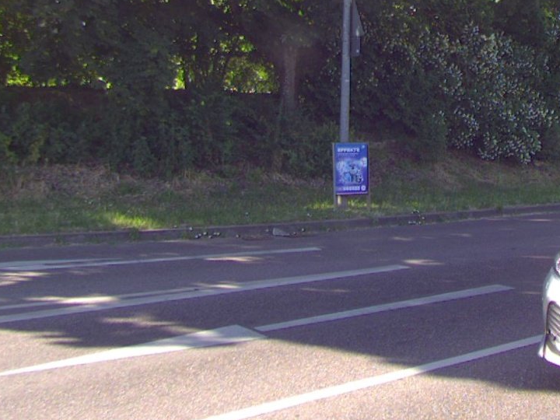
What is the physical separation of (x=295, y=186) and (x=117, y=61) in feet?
13.8

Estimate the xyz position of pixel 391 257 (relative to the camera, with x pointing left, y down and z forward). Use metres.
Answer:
(-1.35, 0.55, 9.29)

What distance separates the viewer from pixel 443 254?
948cm

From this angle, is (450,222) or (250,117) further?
(250,117)

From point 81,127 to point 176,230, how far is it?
4.14m

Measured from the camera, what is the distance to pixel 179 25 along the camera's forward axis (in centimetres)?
1462

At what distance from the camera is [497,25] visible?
81.9ft

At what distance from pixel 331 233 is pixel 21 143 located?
6.04m

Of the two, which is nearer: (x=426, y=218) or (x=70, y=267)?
(x=70, y=267)

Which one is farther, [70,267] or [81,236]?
[81,236]

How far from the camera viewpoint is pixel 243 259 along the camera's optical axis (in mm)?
9323

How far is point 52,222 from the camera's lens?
36.5 ft

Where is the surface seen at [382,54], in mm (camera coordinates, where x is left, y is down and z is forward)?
(-2624, -3836, 19367)

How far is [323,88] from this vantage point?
18537mm

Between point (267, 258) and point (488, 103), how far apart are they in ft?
39.9

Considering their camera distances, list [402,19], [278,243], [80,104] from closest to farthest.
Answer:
1. [278,243]
2. [80,104]
3. [402,19]

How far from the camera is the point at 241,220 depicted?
1207 cm

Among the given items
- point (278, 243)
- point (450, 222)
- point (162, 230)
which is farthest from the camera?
point (450, 222)

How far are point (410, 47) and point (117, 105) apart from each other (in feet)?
26.4

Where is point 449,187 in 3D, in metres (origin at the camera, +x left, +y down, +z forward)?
(-3.82, -0.48, 17.08)

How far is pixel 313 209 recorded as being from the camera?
1303 centimetres

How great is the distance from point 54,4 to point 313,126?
322 inches

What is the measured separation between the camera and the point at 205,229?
11.5m
